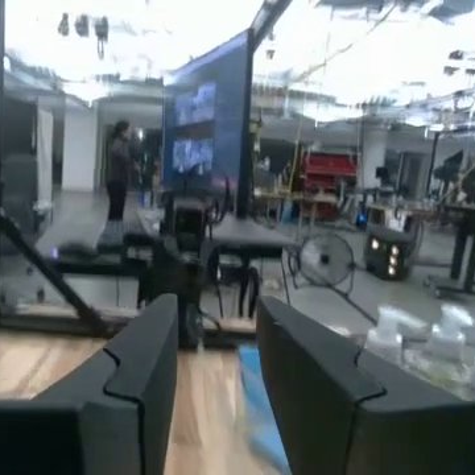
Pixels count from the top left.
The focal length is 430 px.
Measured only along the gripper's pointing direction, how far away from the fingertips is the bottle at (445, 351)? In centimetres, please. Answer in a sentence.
The bottle at (445, 351) is 22.7 centimetres ahead.
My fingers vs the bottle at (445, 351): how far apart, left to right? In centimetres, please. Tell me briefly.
Best guess: 22.9 centimetres right.
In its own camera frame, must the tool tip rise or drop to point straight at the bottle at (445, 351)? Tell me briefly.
Should be down.
